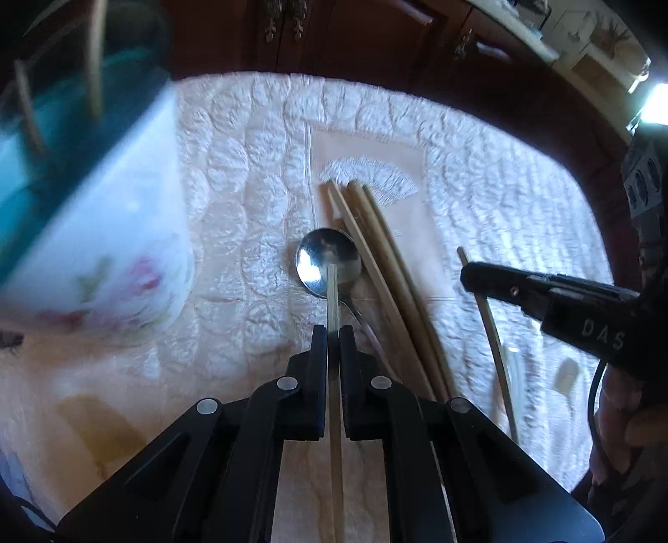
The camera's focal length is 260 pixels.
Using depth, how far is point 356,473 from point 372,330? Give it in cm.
8 centimetres
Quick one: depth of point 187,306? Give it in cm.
13 centimetres
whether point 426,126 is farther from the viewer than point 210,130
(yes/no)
yes
